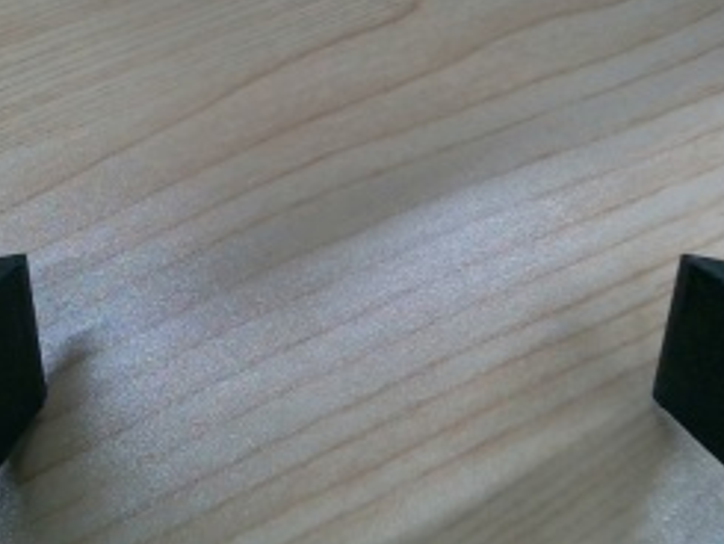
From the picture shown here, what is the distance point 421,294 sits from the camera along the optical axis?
13.7 centimetres

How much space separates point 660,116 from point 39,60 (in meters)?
0.154

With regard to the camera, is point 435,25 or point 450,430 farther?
point 435,25

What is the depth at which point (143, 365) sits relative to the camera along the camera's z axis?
123mm

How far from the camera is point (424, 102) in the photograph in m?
0.157

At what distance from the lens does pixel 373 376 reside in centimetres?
12.9

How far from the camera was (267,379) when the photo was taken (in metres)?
0.125

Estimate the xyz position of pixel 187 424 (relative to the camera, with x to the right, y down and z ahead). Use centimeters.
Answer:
(-3.3, 2.9, 12.0)

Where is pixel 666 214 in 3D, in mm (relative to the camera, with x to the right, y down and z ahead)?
(68, -13, 153)

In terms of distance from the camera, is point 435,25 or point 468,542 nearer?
point 468,542

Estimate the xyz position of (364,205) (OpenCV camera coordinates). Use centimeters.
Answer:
(0.0, -1.5, 14.4)

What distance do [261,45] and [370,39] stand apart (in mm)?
28

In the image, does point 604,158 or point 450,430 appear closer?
point 450,430

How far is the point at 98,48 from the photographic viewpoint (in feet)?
0.497

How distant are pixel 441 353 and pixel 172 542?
6.2 cm

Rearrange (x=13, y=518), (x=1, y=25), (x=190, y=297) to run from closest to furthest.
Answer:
1. (x=13, y=518)
2. (x=190, y=297)
3. (x=1, y=25)

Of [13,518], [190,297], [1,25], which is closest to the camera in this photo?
[13,518]

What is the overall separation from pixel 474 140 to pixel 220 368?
8.0 centimetres

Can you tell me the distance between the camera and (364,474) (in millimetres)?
121

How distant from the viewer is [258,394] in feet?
0.407

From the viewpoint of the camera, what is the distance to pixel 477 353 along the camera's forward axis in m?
0.134

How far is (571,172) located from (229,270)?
8.2 centimetres

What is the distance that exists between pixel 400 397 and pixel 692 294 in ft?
0.181
